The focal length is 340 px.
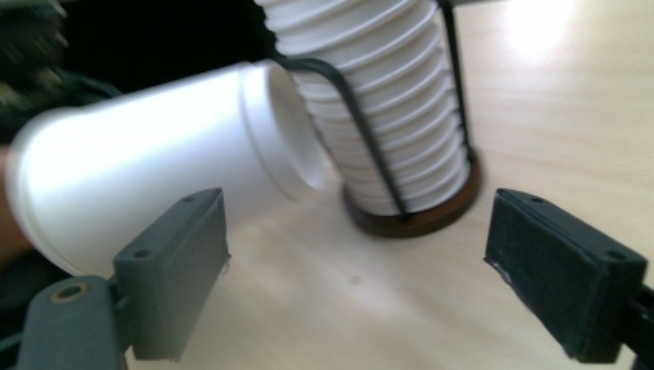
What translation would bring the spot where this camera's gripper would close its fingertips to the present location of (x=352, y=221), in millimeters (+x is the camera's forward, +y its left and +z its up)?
(133, -10, -20)

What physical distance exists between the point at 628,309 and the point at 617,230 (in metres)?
0.142

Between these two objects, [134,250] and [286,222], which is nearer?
[134,250]

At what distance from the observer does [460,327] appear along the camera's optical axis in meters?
0.166

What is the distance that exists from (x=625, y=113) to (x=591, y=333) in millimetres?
234

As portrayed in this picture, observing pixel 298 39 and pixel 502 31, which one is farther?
pixel 502 31

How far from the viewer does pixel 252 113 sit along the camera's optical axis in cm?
13.4

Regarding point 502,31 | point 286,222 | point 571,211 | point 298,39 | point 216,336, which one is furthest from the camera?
point 502,31

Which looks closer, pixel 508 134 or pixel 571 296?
pixel 571 296

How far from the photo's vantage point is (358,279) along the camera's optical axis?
0.696 ft

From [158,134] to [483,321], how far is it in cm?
17.2

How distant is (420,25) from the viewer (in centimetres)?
16.0

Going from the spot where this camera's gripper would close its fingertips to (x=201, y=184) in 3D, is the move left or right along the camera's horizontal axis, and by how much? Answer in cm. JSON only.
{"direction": "left", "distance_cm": 6.0}

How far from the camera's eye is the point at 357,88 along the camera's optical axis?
0.548ft

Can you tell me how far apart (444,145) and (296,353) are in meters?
0.150

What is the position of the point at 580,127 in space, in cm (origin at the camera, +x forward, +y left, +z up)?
(23.2, -17.7, 4.0)

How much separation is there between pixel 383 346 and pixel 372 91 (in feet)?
0.432

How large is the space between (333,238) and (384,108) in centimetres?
11.2

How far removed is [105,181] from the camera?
13.4 centimetres

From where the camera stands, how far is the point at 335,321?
0.648ft

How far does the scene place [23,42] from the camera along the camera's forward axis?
0.185m

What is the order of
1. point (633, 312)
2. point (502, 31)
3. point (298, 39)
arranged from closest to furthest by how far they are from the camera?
point (633, 312) < point (298, 39) < point (502, 31)

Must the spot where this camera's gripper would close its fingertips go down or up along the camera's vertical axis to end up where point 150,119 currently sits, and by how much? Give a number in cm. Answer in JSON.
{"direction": "up", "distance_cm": 3.3}

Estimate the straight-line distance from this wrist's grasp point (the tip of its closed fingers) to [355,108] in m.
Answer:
0.072

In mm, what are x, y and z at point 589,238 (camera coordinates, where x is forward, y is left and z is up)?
(68, -54, -11)

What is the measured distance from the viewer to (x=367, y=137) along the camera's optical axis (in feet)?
0.589

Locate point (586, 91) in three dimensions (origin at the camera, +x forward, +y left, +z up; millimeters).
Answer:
(256, -200, 71)
